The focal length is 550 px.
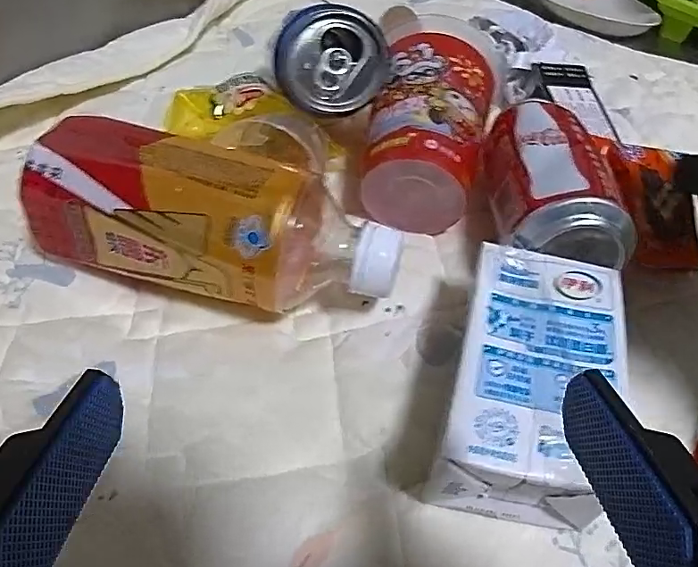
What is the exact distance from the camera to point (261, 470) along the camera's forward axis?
0.659ft

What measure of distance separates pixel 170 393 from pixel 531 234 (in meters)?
0.170

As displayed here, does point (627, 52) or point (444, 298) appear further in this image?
point (627, 52)

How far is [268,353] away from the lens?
24.1cm

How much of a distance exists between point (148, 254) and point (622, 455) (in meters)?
0.201

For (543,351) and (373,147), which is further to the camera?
(373,147)

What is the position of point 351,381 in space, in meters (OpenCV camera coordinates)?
(0.001, 0.042, 0.232)

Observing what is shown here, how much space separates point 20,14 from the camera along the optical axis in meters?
0.349

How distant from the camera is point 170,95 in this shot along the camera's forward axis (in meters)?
0.397

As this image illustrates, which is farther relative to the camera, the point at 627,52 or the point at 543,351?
the point at 627,52

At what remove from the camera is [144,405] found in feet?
0.710

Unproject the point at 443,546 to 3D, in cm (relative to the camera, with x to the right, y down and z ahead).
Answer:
(3.4, 9.6, 18.2)

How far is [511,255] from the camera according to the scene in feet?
0.751

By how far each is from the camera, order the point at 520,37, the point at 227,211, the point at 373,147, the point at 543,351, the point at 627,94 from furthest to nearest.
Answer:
1. the point at 627,94
2. the point at 520,37
3. the point at 373,147
4. the point at 227,211
5. the point at 543,351

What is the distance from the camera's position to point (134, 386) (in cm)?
22.2

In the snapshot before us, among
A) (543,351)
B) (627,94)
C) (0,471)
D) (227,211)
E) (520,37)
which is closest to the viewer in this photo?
(0,471)

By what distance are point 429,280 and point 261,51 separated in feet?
0.989

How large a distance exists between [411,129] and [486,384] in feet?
0.457

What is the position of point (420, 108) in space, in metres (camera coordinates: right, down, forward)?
(0.037, -0.089, 0.272)

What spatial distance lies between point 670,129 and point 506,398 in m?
0.344

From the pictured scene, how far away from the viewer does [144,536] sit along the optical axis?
0.177 metres

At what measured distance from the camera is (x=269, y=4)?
54.5cm

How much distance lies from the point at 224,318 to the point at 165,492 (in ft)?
0.293
